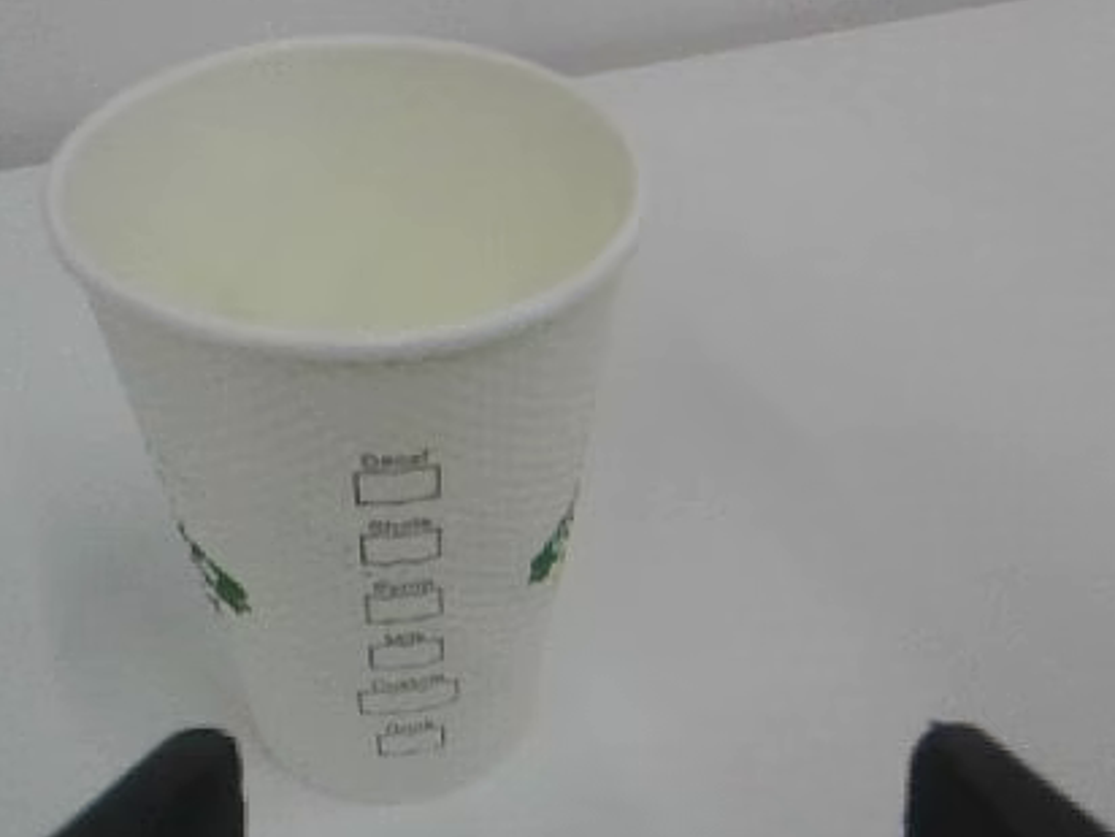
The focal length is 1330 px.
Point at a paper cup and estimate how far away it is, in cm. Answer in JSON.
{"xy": [350, 396], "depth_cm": 17.1}
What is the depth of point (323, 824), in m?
0.249
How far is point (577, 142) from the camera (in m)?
0.214
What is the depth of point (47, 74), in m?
0.430
